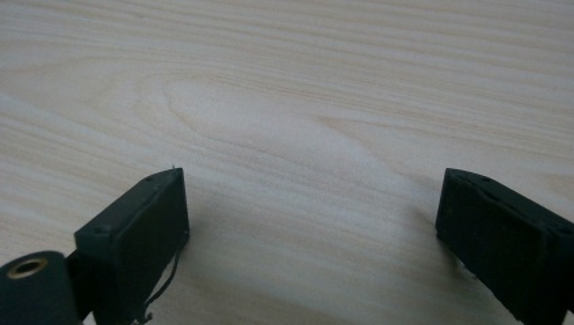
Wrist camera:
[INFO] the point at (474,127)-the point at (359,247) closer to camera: the point at (359,247)
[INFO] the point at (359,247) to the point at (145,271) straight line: 0.065 m
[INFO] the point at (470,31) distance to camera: 0.149 m
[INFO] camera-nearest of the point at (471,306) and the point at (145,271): the point at (145,271)
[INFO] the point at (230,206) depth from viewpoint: 0.105 m
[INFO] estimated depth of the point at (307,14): 0.156 m
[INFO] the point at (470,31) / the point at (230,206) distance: 0.148 m
